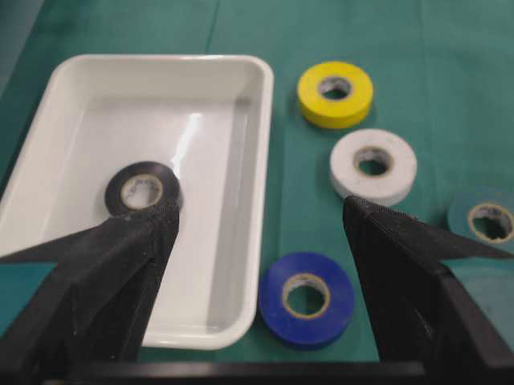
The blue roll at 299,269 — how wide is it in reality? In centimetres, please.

7.5 centimetres

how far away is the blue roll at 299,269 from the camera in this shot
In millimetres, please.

411 millimetres

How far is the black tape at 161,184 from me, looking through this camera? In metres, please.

0.458 metres

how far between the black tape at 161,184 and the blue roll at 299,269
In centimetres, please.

14.5 centimetres

